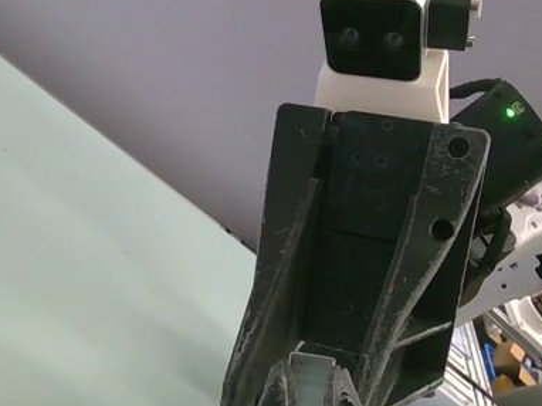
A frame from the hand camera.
Estimate the distance between the camera and the surface at (200, 152). Measure in millimeters.
Answer: 882mm
Okay, the surface at (182, 40) versus the surface at (393, 233): which one's closer to the camera?
Answer: the surface at (393, 233)
Estimate the distance between the camera and the surface at (454, 158). Measure in millimeters.
Answer: 192mm
